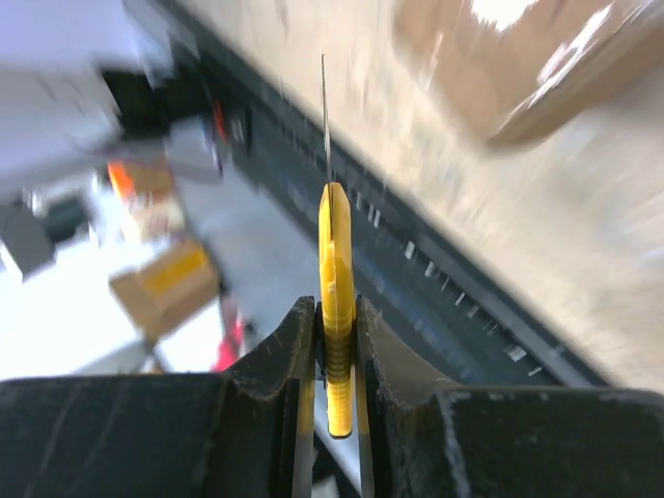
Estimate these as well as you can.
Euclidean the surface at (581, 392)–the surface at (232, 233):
0.70 m
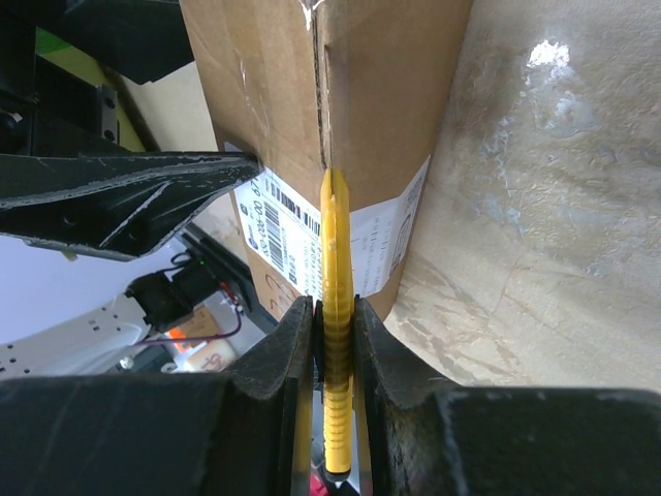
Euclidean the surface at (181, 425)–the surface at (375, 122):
0.12 m
